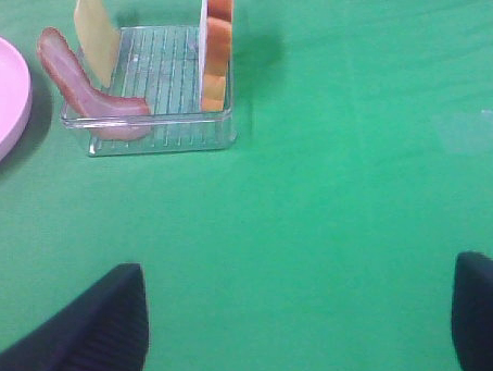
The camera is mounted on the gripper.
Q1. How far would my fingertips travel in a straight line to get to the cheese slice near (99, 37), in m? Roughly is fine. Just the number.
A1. 0.45

